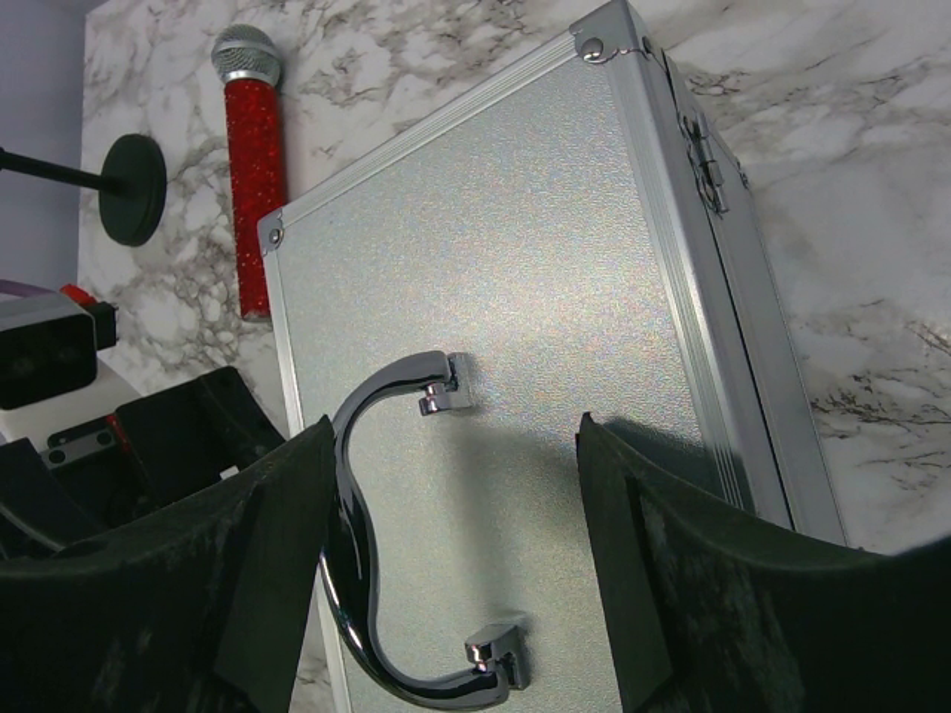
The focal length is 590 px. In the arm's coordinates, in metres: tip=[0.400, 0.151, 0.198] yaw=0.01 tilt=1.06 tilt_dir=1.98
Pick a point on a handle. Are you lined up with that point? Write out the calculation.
Handle: pixel (431, 372)
Where the gripper would land, going straight down: (504, 431)
Offset right in the image ≈ -0.018 m
Offset up in the image ≈ 0.017 m
Image right, in the arm's axes = (cos(yaw), sin(yaw)) = (cos(0.01), sin(0.01)) = (1.000, 0.010)
Image up, in the arm's axes = (-sin(yaw), cos(yaw)) = (-0.010, 1.000)
Move = offset right * image right + offset up * image up = -0.018 * (1.000, 0.010) + 0.017 * (-0.010, 1.000) = (-0.018, 0.017) m
New position = tip + move = (0.400, 0.151) + (-0.018, 0.017) = (0.382, 0.168) m
Length of the move = sqrt((-0.018)^2 + 0.017^2) = 0.025 m
Lined up (within 0.02 m)? 0.025 >= 0.02, so no
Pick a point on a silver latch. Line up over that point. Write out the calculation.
Silver latch: pixel (708, 171)
Where the gripper would land, going straight down: (504, 431)
Offset right in the image ≈ 0.050 m
Offset up in the image ≈ 0.077 m
Image right, in the arm's axes = (cos(yaw), sin(yaw)) = (cos(0.01), sin(0.01)) = (1.000, 0.010)
Image up, in the arm's axes = (-sin(yaw), cos(yaw)) = (-0.010, 1.000)
Move = offset right * image right + offset up * image up = 0.050 * (1.000, 0.010) + 0.077 * (-0.010, 1.000) = (0.049, 0.077) m
New position = tip + move = (0.400, 0.151) + (0.049, 0.077) = (0.449, 0.228) m
Length of the move = sqrt(0.049^2 + 0.077^2) = 0.091 m
Lined up before the move (within 0.02 m)? 0.091 >= 0.02, so no
